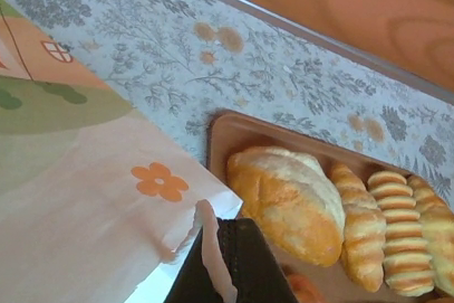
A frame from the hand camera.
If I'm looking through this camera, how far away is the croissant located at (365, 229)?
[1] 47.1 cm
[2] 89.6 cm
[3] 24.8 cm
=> [1]
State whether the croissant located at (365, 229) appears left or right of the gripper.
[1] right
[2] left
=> [1]
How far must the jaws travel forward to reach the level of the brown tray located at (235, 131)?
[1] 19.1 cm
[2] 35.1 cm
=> [2]
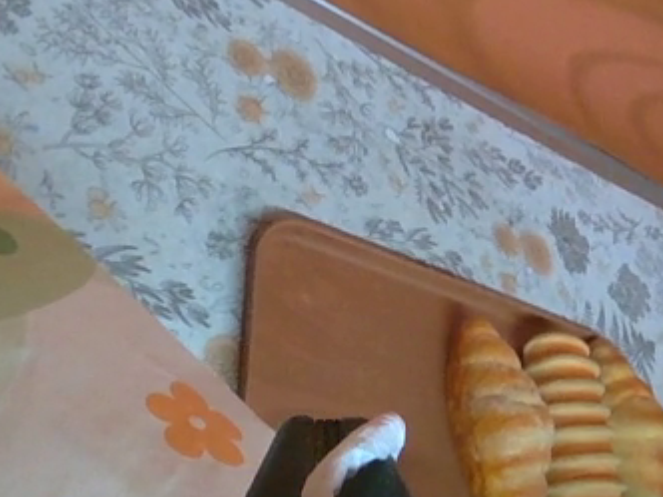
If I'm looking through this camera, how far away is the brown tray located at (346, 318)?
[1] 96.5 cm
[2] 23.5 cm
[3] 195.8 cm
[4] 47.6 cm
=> [4]
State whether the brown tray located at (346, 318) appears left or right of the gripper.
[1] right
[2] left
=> [1]
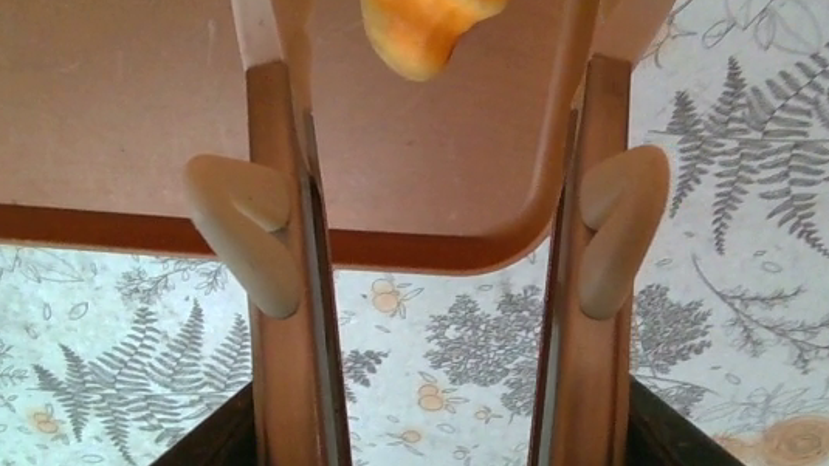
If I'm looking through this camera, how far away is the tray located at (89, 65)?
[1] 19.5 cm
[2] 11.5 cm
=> [1]
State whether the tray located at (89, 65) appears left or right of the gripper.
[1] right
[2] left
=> [2]
